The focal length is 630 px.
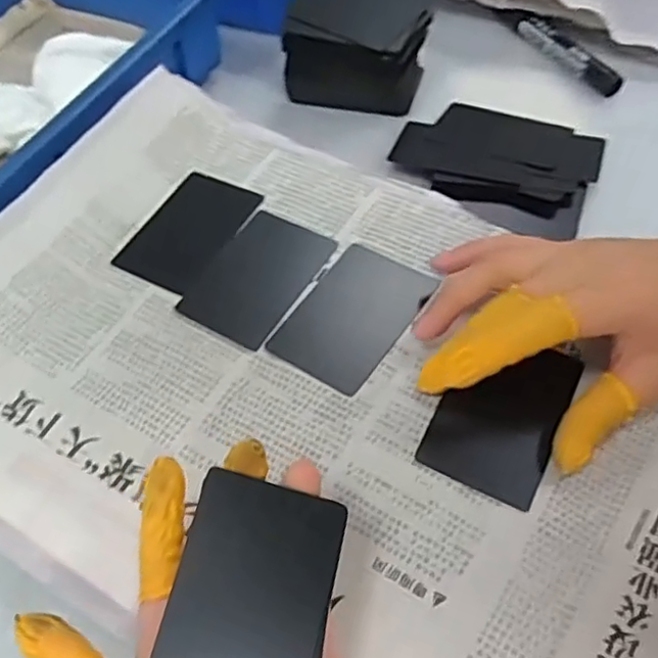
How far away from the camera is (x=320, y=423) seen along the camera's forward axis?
301 mm

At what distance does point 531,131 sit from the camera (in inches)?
18.91

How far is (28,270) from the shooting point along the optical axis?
0.342 meters

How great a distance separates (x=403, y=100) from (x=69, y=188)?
249 mm

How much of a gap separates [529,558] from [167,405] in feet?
0.586

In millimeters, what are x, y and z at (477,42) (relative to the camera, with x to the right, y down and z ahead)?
(105, -209, 548)

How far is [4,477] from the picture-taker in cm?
27.9

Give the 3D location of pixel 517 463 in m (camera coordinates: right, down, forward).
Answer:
(0.083, 0.063, 0.297)

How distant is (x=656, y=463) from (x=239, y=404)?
192 mm

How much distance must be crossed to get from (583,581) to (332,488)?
0.110m

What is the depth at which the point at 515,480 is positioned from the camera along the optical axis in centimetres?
29.2

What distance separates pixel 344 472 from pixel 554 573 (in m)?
0.096

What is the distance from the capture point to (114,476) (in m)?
0.281

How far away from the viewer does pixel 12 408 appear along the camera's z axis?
0.993 feet

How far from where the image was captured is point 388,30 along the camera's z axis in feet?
1.580

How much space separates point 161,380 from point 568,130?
331 millimetres

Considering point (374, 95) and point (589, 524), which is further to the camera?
point (374, 95)

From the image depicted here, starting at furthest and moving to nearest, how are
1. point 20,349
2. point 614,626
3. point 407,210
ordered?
point 407,210, point 20,349, point 614,626

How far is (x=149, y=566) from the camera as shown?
0.741 ft

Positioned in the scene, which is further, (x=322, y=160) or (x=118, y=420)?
(x=322, y=160)

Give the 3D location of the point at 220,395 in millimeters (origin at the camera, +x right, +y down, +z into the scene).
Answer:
(-55, 34, 309)

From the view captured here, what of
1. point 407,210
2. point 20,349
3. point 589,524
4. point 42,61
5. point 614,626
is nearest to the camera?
point 614,626

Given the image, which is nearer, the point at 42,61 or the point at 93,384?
the point at 93,384
